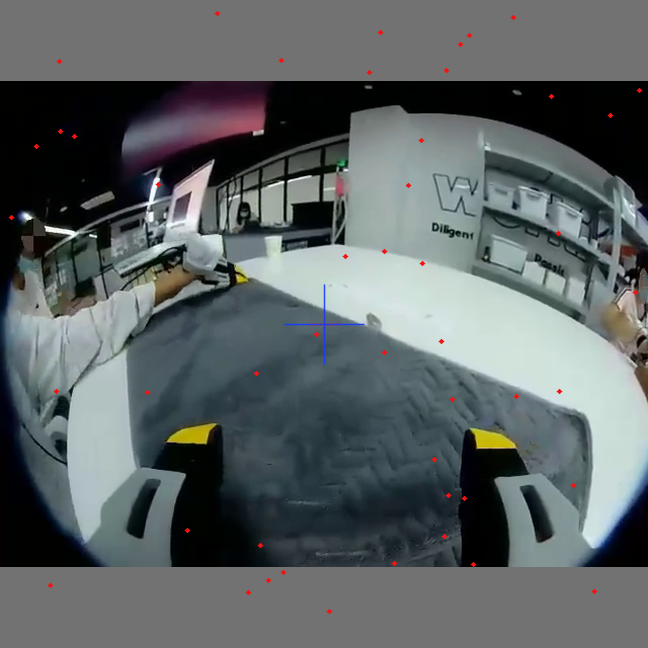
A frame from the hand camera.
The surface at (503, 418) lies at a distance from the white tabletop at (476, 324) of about 24 cm.
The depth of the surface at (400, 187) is 210 cm.
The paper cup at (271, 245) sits 75 cm from the camera.
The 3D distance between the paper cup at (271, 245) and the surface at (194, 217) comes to 34 cm.
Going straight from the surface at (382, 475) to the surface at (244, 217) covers 349 cm.
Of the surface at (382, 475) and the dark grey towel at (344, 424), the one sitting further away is the dark grey towel at (344, 424).
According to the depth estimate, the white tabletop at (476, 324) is 35 cm from the camera.
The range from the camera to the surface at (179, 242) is 30 cm.
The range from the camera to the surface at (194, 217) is 45 cm.
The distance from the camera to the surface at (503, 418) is 16 cm.
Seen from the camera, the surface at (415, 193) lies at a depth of 205 cm.
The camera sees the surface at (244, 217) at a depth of 271 cm.
